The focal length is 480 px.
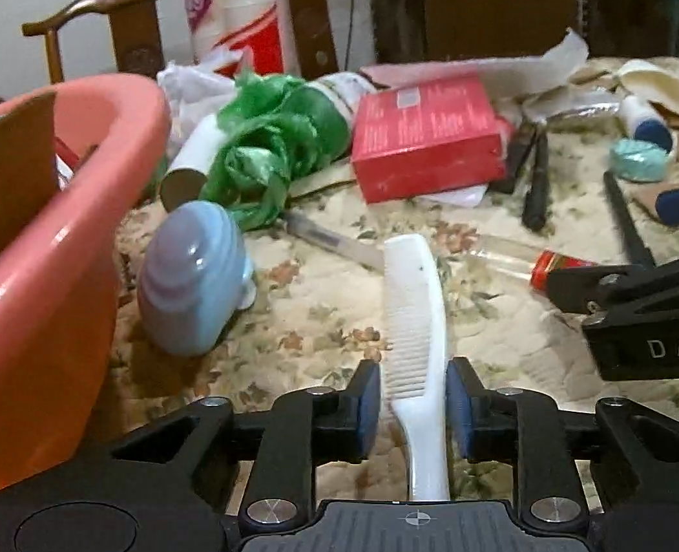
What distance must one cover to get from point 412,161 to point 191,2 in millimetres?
410

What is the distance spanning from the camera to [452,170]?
0.28 m

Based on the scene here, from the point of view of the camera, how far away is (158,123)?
0.14 meters

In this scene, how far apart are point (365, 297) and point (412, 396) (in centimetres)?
9.1

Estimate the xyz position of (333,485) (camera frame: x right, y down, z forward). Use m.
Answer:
(-0.004, 0.069, 0.149)

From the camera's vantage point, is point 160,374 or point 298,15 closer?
point 160,374

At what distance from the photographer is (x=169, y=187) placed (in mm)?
306

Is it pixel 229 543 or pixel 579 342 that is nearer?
pixel 229 543

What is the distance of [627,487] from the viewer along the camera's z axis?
6.3 cm

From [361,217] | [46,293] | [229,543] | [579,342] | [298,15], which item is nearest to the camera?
[229,543]

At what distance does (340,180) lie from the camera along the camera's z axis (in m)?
0.32

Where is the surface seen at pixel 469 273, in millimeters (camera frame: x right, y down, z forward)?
(63, -1, 231)

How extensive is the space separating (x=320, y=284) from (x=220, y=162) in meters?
0.11

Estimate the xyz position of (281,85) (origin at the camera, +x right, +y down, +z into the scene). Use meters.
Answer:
(-0.049, -0.147, 0.356)

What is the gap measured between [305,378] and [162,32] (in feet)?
4.34

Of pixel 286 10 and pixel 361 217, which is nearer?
pixel 361 217

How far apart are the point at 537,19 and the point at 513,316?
0.93 meters

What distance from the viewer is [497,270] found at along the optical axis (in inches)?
9.01

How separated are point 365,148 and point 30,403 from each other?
0.769ft

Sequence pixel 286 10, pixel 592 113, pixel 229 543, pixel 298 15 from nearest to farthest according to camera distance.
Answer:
pixel 229 543 < pixel 592 113 < pixel 286 10 < pixel 298 15

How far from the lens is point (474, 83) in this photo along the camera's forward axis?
31.0 centimetres

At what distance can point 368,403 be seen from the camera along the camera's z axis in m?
0.12

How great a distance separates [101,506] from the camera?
0.06 meters
